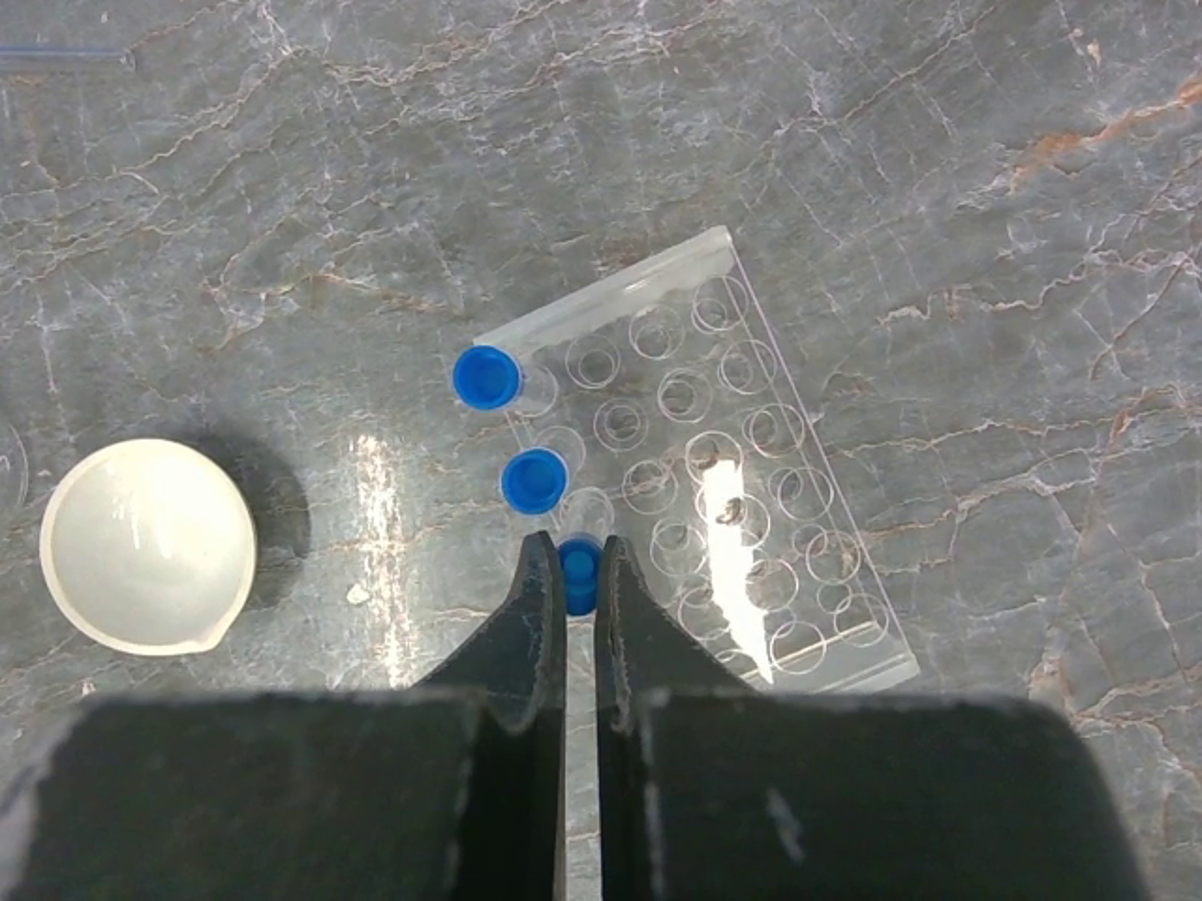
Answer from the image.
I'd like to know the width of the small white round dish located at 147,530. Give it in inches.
2.5 inches
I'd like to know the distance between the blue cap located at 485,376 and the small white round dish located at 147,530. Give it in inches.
5.9 inches
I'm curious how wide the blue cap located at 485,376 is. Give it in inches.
0.5 inches
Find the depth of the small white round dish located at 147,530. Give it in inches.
8.8 inches
